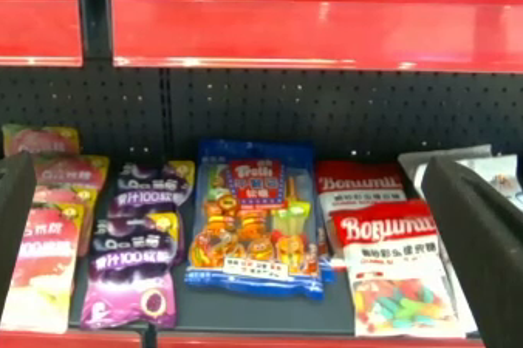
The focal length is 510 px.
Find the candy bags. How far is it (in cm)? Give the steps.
Pixel: (259, 217)
Edge pixels: (195, 214), (320, 222)
Apparent size = sqrt((320 - 195)**2 + (222 - 214)**2) = 125 px
Physical size ~ 15.9 cm
Distance = focal length * physical size / apparent size = 510 * 15.9 / 125 = 64.9 cm
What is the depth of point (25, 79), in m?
0.694
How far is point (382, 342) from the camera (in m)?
0.571
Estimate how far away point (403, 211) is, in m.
0.634
